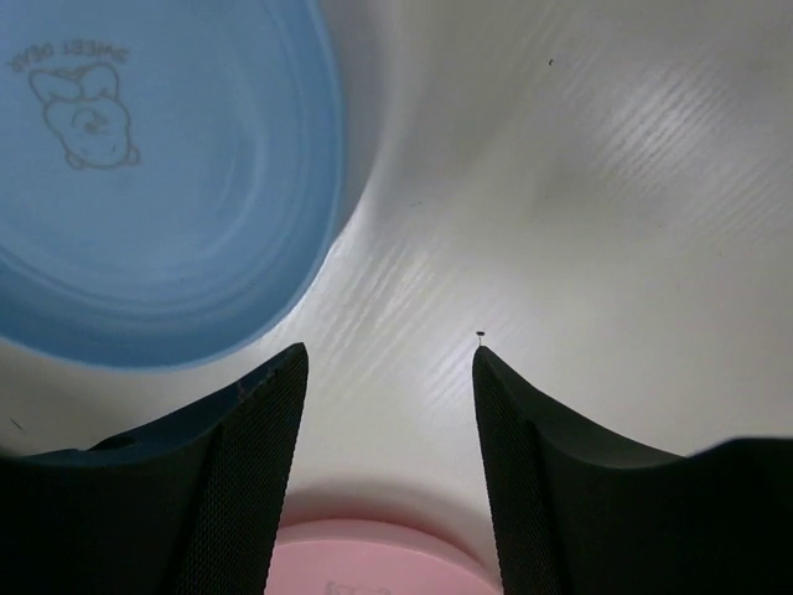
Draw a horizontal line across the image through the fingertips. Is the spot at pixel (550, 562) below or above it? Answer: In the image, the spot at pixel (550, 562) is below the fingertips.
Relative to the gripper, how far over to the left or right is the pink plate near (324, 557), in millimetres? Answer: Laterally, the pink plate near (324, 557) lies away from the gripper tips by 45 millimetres to the left.
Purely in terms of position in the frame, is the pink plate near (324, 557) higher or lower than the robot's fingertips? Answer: The pink plate near (324, 557) is lower in the frame.
